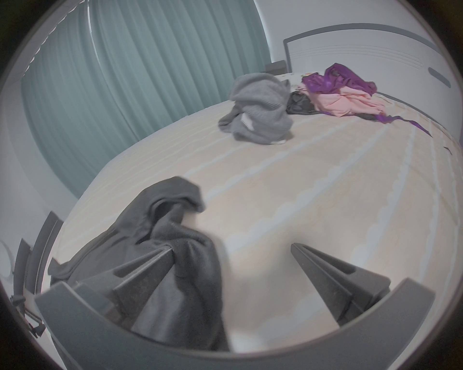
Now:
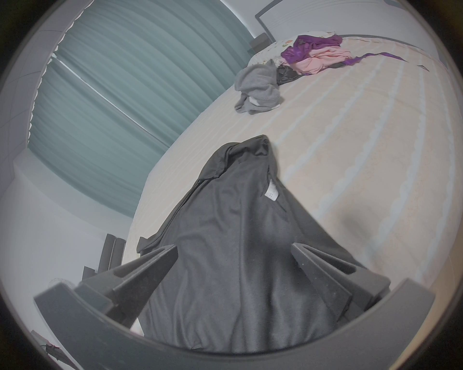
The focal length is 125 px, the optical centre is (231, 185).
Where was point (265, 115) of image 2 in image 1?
[258, 150]
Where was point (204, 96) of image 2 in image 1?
[197, 100]
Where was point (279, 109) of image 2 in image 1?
[283, 149]
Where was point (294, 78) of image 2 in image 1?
[310, 113]
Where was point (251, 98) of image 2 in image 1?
[245, 116]
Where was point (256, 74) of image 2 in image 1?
[266, 85]
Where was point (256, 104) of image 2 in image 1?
[250, 128]
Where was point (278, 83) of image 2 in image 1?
[287, 111]
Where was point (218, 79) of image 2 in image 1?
[218, 88]
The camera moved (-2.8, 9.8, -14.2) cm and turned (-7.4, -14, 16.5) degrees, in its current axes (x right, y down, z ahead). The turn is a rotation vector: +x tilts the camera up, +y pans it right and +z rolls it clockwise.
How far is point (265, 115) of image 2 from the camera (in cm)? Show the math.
Match in image 1: (258, 150)
Lens distortion: too large to triangulate
Depth ≈ 32.4 cm
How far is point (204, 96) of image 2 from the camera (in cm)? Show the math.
Match in image 1: (197, 100)
Lens distortion: too large to triangulate
Depth ≈ 121.9 cm
